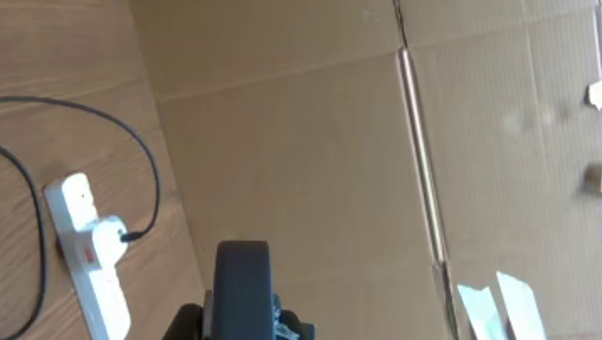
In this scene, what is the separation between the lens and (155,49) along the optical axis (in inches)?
36.86

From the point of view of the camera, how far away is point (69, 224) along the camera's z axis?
1.925 feet

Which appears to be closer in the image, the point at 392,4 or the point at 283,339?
the point at 283,339

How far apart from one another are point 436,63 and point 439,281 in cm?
37.9

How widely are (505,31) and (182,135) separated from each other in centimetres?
56.8

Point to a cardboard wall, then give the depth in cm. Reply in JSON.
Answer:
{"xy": [380, 88], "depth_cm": 92.6}

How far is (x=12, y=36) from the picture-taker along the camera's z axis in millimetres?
569

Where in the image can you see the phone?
(246, 330)

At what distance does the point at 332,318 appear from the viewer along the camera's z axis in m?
1.03

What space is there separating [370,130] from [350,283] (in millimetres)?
280

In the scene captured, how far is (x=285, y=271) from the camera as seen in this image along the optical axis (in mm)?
1017

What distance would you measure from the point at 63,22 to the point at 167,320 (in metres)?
0.47

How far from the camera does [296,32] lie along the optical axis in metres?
0.91

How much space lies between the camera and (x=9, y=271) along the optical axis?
1.651ft

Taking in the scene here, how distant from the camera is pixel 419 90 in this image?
92.3 cm

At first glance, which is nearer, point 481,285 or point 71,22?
point 71,22

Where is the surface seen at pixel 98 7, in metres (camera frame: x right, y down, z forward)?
(-0.309, -0.247, 0.794)

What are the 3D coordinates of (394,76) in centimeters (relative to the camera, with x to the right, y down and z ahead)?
(15.3, -15.6, 92.0)

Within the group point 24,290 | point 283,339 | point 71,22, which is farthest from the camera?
point 71,22
